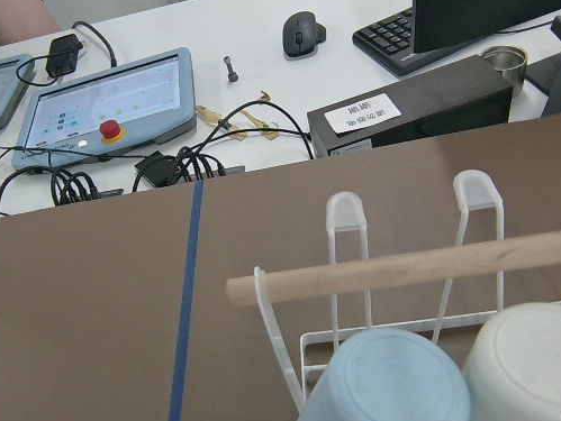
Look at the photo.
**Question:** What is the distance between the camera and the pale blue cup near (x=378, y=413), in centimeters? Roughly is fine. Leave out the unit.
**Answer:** 20

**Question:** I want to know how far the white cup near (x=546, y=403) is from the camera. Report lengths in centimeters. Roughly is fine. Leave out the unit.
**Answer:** 19

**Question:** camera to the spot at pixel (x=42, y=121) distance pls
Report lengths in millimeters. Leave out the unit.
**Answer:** 850

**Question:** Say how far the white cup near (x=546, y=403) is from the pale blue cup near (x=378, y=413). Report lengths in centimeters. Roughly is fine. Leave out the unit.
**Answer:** 6

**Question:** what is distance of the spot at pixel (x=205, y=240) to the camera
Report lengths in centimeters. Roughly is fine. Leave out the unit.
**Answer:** 50

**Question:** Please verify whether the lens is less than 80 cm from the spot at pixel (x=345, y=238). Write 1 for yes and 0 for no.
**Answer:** 1

